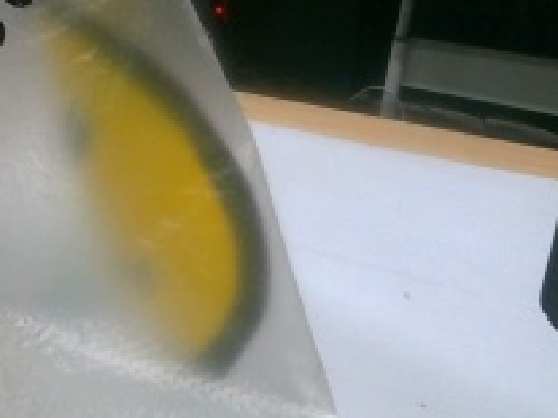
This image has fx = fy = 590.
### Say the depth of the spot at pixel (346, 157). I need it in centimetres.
about 45.6 centimetres

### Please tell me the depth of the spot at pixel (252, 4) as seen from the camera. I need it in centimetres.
about 211.7 centimetres

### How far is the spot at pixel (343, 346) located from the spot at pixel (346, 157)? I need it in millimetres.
about 201 millimetres

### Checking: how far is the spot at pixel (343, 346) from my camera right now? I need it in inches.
about 11.2 inches

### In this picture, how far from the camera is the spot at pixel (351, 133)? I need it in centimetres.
about 52.1 centimetres

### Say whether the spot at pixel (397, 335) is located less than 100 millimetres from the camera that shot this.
no

